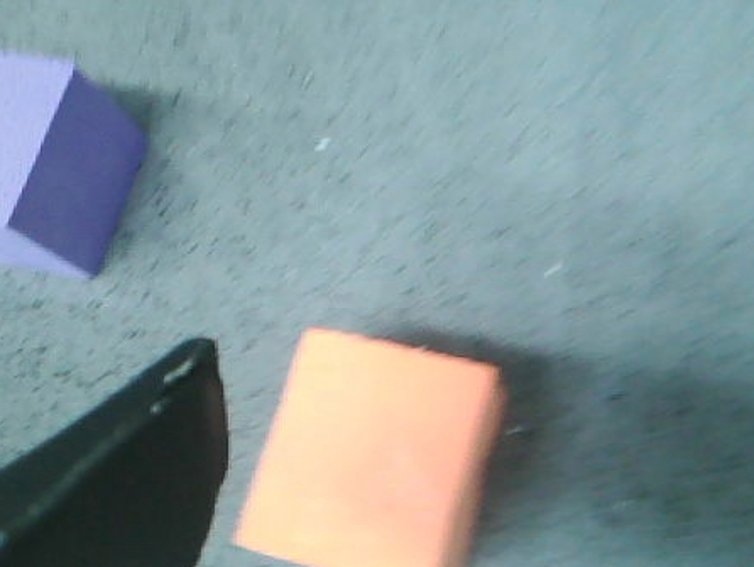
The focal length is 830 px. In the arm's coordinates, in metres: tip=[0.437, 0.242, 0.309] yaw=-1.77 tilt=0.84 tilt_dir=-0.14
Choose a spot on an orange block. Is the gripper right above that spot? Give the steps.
Orange block: pixel (371, 473)
Spot straight below the gripper: (560, 518)
Error right in the image: about -0.050 m
Error up in the image: about 0.007 m
Image right, in the arm's axes = (cos(yaw), sin(yaw)) = (cos(-1.77), sin(-1.77)) = (-0.198, -0.980)
Image up, in the arm's axes = (-sin(yaw), cos(yaw)) = (0.980, -0.198)
Move = error right * image right + error up * image up = -0.050 * (-0.198, -0.980) + 0.007 * (0.980, -0.198) = (0.017, 0.048) m
Target = tip + move = (0.437, 0.242) + (0.017, 0.048) = (0.454, 0.290) m
Distance to move = sqrt(0.017^2 + 0.048^2) = 0.051 m
Lined up (within 0.02 m)? 0.051 >= 0.02, so no
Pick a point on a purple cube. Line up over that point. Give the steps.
Purple cube: pixel (54, 153)
Spot straight below the gripper: (560, 518)
Error right in the image: about -0.163 m
Error up in the image: about 0.112 m
Image right, in the arm's axes = (cos(yaw), sin(yaw)) = (cos(-1.77), sin(-1.77)) = (-0.198, -0.980)
Image up, in the arm's axes = (-sin(yaw), cos(yaw)) = (0.980, -0.198)
Move = error right * image right + error up * image up = -0.163 * (-0.198, -0.980) + 0.112 * (0.980, -0.198) = (0.142, 0.138) m
Target = tip + move = (0.437, 0.242) + (0.142, 0.138) = (0.579, 0.380) m
Distance to move = sqrt(0.142^2 + 0.138^2) = 0.198 m
Already lined up (within 0.02 m)? 0.198 >= 0.02, so no
